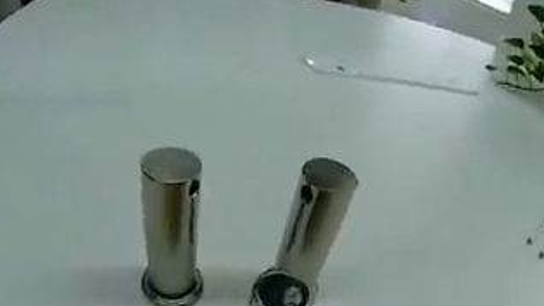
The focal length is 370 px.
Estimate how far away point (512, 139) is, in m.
0.365
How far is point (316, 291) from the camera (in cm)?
16.0
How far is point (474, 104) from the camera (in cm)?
43.0
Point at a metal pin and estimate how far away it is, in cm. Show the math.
Pixel: (171, 284)
Edge pixels: (143, 229), (195, 228)
Apparent size = √((195 − 143)² + (229 − 228)²) = 52 px
Physical size ≈ 1.9 cm
Depth = focal length × physical size ÷ apparent size = 370 × 1.9 ÷ 52 = 13.5 cm
